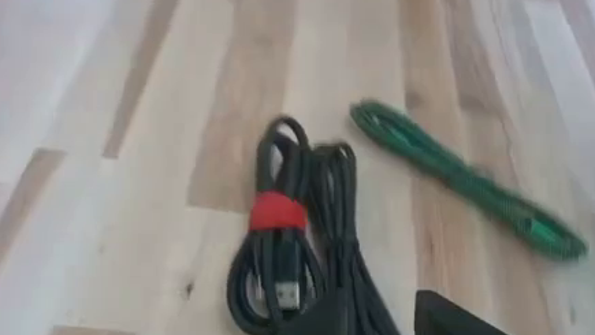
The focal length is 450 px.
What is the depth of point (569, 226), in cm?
29.3
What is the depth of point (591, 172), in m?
0.325
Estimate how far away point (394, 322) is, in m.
0.235
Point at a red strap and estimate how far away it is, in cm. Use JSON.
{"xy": [278, 212], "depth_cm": 22.5}
